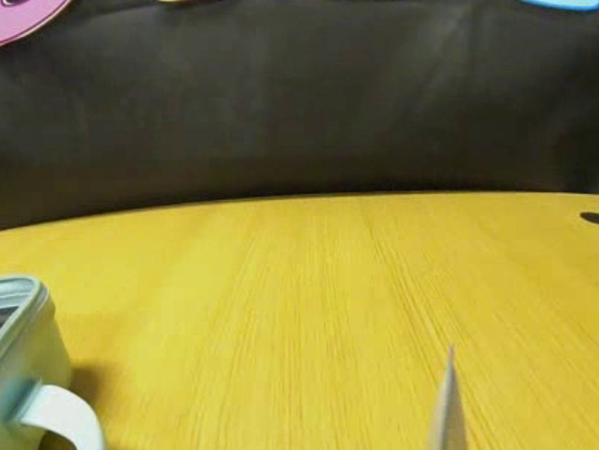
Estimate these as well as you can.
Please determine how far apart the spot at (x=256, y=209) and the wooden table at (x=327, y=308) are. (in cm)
30.4 cm.

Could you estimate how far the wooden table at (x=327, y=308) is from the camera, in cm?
35.1 cm.

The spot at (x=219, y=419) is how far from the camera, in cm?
24.0 cm.

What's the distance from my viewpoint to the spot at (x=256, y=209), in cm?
62.9 cm.

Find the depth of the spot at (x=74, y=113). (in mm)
624 mm.

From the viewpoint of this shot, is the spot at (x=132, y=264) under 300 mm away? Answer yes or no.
No.

